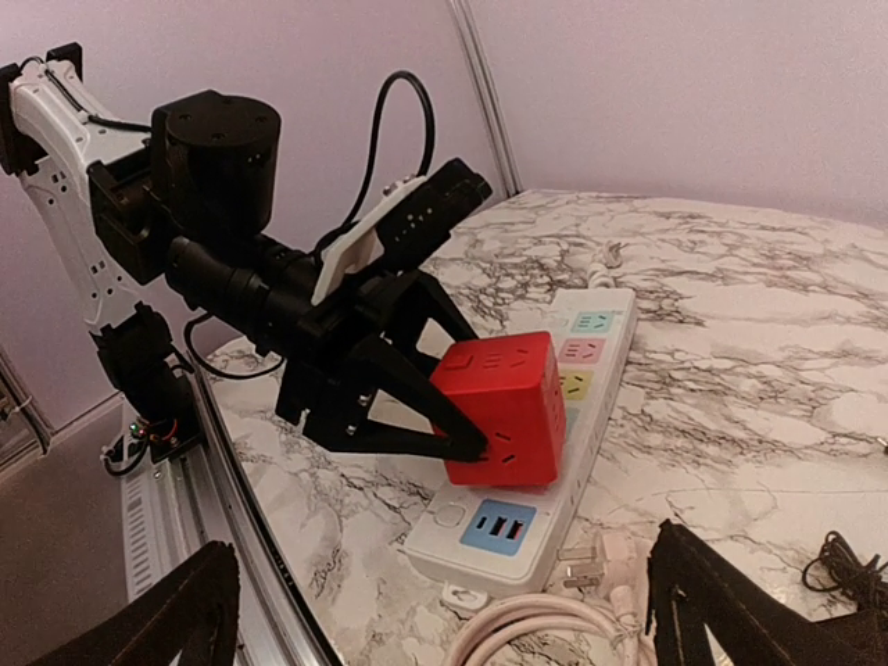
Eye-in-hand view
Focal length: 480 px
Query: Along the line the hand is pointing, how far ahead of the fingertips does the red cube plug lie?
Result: ~12.7 cm.
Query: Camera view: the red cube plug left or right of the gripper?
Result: Right.
